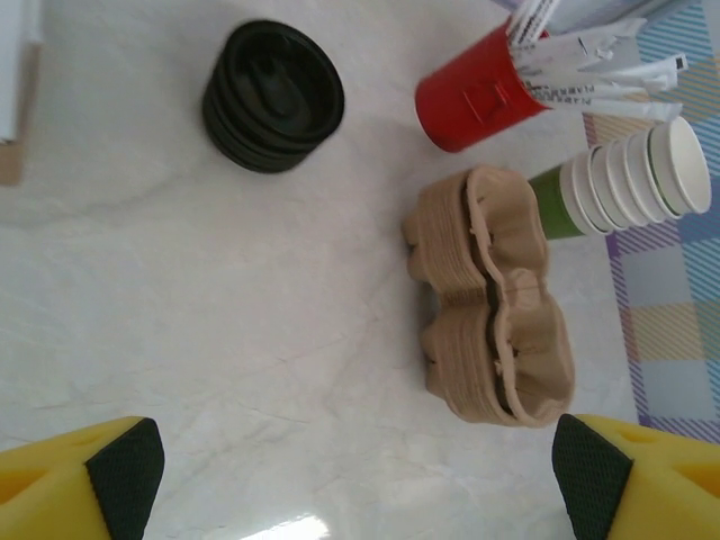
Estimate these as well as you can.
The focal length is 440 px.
which one is more distant the red cup seen at (476, 96) or the black lid seen at (273, 101) the red cup
Jaw opening for the black lid seen at (273, 101)? [mm] 84 mm
